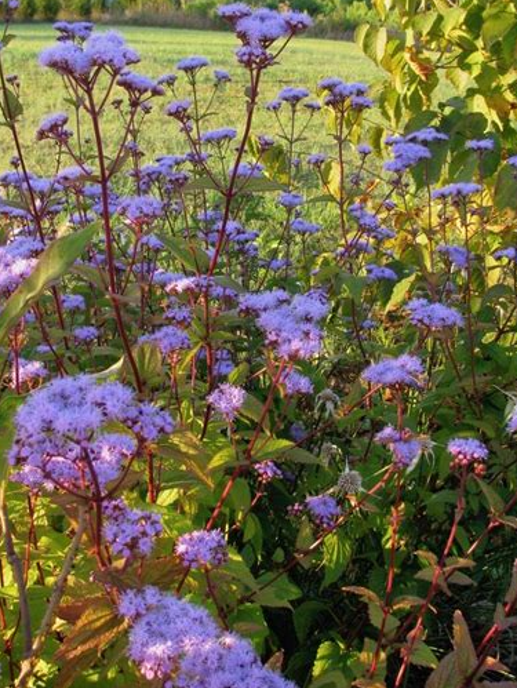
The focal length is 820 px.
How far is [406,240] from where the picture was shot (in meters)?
3.35

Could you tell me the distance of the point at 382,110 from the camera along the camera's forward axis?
3454 mm

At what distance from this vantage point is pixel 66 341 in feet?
7.77

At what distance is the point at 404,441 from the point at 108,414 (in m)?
0.76

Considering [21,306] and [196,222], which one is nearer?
[21,306]

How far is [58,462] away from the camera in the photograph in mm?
1172

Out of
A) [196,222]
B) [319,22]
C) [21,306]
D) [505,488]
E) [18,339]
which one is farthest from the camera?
[319,22]

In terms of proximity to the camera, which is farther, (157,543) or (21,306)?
(157,543)

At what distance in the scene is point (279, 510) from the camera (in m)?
2.20

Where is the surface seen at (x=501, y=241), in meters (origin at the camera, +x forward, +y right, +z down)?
(3.39, 1.01, -0.43)

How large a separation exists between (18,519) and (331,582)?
2.49 ft

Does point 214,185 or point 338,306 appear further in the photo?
point 338,306

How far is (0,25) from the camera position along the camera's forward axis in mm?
23708

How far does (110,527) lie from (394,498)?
3.61ft

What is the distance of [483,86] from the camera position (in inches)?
122

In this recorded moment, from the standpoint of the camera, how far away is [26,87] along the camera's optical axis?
1308cm

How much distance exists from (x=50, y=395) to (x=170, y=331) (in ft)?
2.21

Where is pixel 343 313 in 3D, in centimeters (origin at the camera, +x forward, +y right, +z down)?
(282, 30, -11)

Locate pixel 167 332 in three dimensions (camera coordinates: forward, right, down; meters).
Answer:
(1.78, -0.20, -0.02)

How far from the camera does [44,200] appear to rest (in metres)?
2.59

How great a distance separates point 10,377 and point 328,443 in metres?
0.83

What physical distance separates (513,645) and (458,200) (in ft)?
4.41

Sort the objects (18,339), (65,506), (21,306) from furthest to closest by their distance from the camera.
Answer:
(18,339) → (65,506) → (21,306)
